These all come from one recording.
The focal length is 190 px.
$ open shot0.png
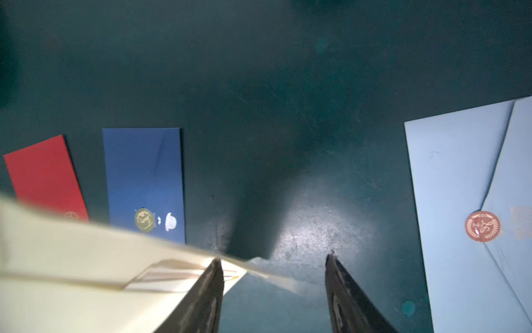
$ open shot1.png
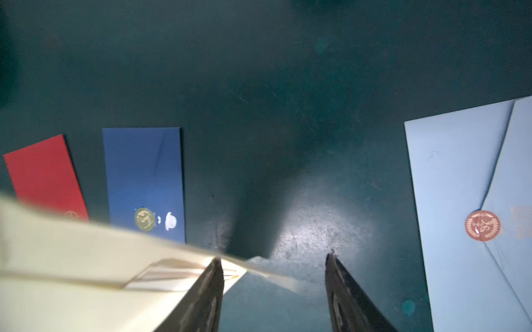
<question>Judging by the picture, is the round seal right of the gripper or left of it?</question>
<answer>right</answer>
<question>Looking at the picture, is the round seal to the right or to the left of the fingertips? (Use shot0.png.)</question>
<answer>right</answer>
